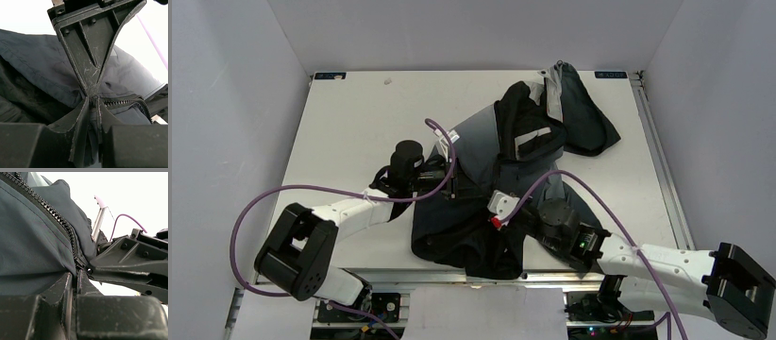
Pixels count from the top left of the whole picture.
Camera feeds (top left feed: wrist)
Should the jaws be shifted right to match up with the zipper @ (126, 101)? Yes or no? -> Yes.
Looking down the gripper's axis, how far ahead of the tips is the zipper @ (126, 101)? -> About 2.0 centimetres.
